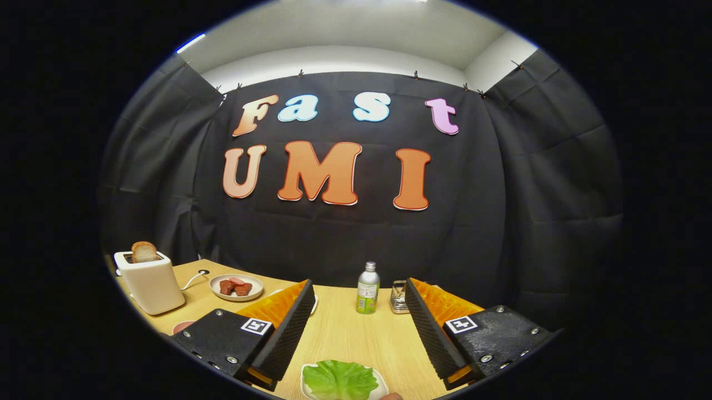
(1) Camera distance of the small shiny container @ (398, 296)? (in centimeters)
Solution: ~44.9 centimeters
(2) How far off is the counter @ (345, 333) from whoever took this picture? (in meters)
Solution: ~0.332 meters
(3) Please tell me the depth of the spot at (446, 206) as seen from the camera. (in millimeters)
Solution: ~766 millimeters
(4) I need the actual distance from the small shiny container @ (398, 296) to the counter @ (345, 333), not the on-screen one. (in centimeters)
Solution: ~19.2 centimeters
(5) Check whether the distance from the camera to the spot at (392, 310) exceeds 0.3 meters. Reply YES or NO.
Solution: YES
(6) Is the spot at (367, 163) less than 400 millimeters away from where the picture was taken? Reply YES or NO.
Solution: NO
